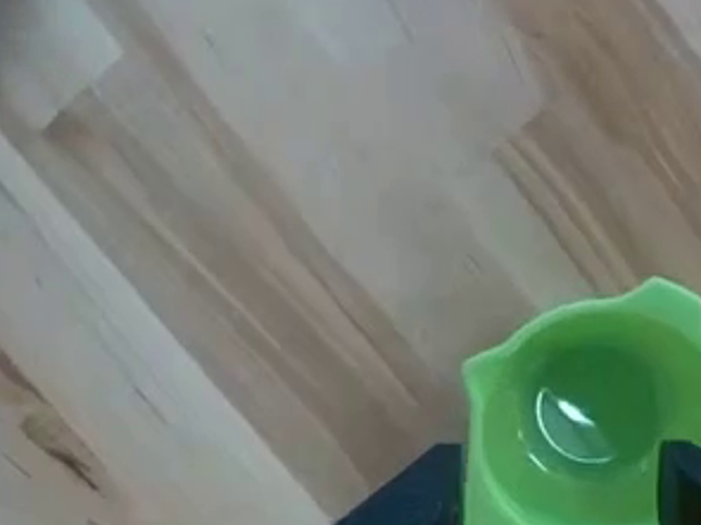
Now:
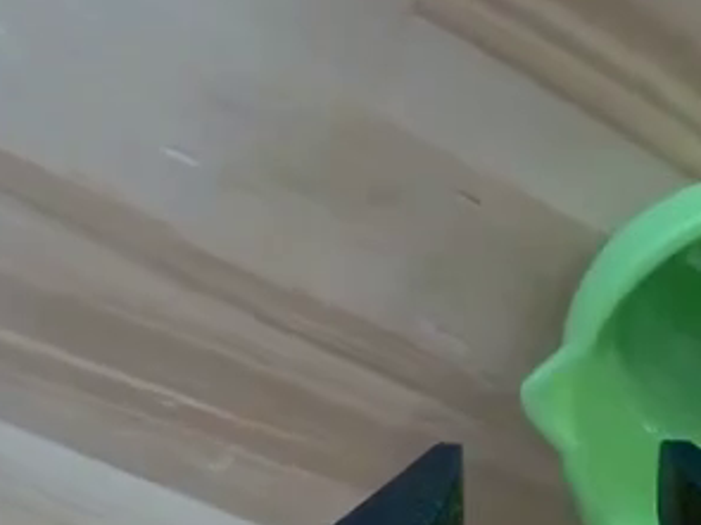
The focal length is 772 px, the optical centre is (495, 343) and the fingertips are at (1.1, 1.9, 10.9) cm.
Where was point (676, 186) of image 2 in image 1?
[589, 304]
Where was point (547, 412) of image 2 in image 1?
[475, 384]
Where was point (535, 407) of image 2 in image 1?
[469, 378]
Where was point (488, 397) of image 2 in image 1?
[432, 391]
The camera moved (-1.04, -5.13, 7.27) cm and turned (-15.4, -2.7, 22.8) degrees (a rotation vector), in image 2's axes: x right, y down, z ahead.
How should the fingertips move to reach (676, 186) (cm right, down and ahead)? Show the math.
In image 1: (589, 304)
Lens distortion: small
Without the rotation = (589, 304) rotated by (15.4, 2.7, -22.8) degrees = (565, 48)
Disparity in y = 48 - 186 = -138 px
Pixels from centre = 48 - 343 = -295 px
Depth = (focal length × move down - pixels from centre × move ahead) / disparity = (772 × (-5.13) - (-295) × 7.27) / (-138) = (-3960.36 - (-2144.65)) / (-138) = -1815.71 / (-138) = 13.2 cm
Right of the camera = (x - centre x) × depth / focal length = (676 - 495) × 13.2 / 772 = 3.1 cm
Down from the camera = (y - centre y) × depth / focal length = (186 - 343) × 13.2 / 772 = -2.7 cm
Offset = (right, down, depth) - fingertips = (3.1, -2.7, 13.2) - (1.1, 1.9, 10.9) = (2.0, -4.6, 2.3) cm
If I closed now, would that point be between the fingertips? no
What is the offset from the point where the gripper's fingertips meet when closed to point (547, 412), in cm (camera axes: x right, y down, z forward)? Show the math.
In image 1: (475, 384)
Lens distortion: small
Without the rotation = (475, 384) rotated by (15.4, 2.7, -22.8) degrees = (487, 177)
Disparity in y = 177 - 412 = -235 px
Pixels from centre = 177 - 343 = -166 px
Depth = (focal length × move down - pixels from centre × move ahead) / disparity = (772 × (-5.13) - (-166) × 7.27) / (-235) = (-3960.36 - (-1206.82)) / (-235) = -2753.54 / (-235) = 11.7 cm
Right of the camera = (x - centre x) × depth / focal length = (547 - 495) × 11.7 / 772 = 0.8 cm
Down from the camera = (y - centre y) × depth / focal length = (412 - 343) × 11.7 / 772 = 1.0 cm
Offset = (right, down, depth) - fingertips = (0.8, 1.0, 11.7) - (1.1, 1.9, 10.9) = (-0.3, -0.9, 0.8) cm
If I closed now, would that point be between the fingertips? maybe
